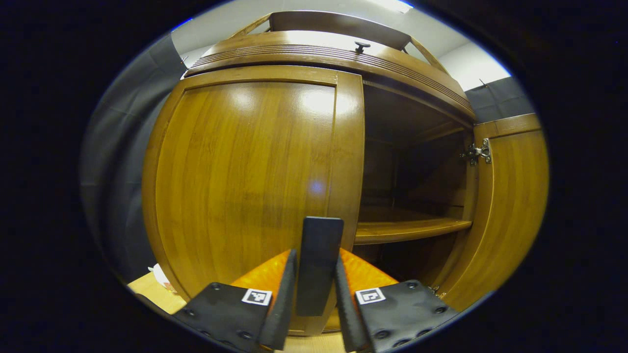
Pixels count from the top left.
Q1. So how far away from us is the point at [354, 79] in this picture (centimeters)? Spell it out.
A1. sixteen centimetres

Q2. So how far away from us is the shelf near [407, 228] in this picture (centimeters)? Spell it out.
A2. nineteen centimetres

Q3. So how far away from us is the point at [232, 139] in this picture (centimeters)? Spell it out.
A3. fifteen centimetres

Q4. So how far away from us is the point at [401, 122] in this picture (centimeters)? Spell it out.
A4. twenty-eight centimetres

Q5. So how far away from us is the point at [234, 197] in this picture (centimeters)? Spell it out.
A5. fifteen centimetres

